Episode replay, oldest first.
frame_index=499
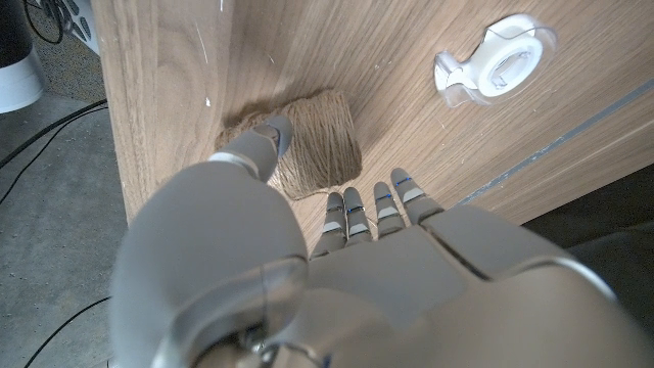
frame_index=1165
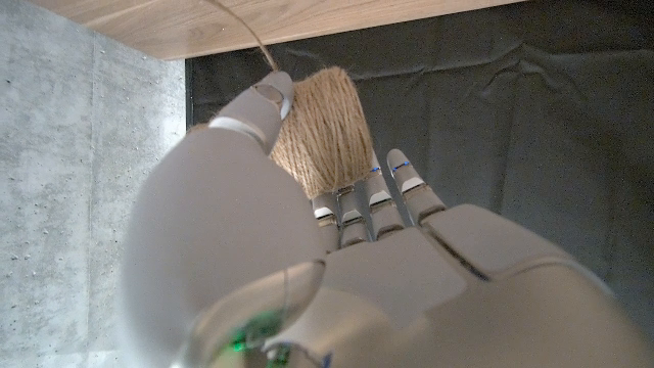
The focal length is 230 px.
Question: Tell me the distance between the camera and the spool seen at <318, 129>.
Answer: 12.6 centimeters

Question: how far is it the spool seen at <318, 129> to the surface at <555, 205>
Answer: 34.5 centimeters

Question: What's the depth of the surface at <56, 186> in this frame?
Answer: 52.5 centimeters

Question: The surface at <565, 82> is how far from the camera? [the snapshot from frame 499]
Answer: 22.3 centimeters

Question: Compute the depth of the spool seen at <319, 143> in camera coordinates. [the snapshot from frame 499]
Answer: 15.7 centimeters

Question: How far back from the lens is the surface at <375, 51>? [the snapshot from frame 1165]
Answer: 39.8 centimeters

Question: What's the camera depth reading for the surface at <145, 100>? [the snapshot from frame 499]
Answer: 17.4 centimeters

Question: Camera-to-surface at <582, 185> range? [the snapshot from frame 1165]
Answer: 27.8 centimeters

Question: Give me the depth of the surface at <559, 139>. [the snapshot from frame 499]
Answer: 29.5 centimeters

